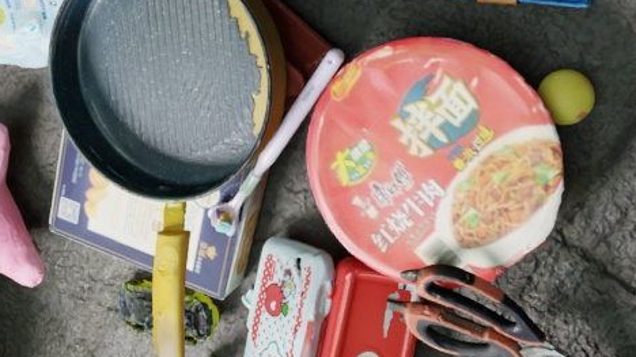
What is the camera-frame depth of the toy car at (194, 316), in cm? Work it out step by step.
Opposite edges: (117, 296), (217, 324)
True size across the line of sight ≈ 9.3 cm
Size in the image = √((217 − 117)² + (324 − 296)²) = 104 px
Focal length ≈ 1250 px
Distance from the camera = focal length × true size ÷ size in the image = 1250 × 9.3 ÷ 104 = 111.8 cm
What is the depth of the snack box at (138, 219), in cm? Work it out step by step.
Opposite edges: (51, 196), (251, 243)
True size across the line of sight ≈ 17.6 cm
Size in the image = √((251 − 51)² + (243 − 196)²) = 205 px
Distance from the camera = focal length × true size ÷ size in the image = 1250 × 17.6 ÷ 205 = 107.3 cm
